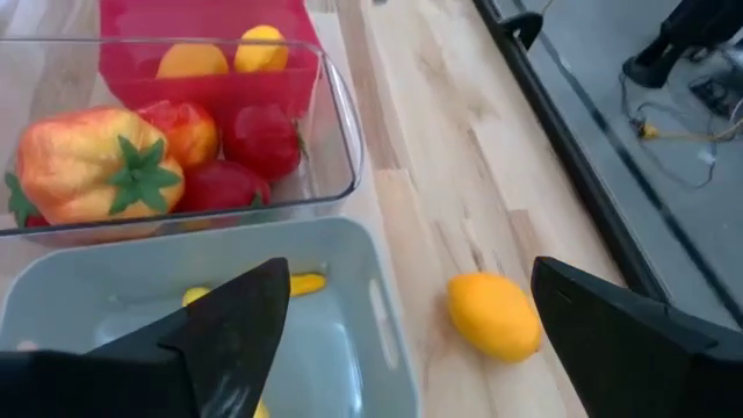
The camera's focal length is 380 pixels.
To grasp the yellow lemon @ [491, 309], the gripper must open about 5.3 centimetres.
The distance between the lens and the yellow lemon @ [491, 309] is 26.7 centimetres.
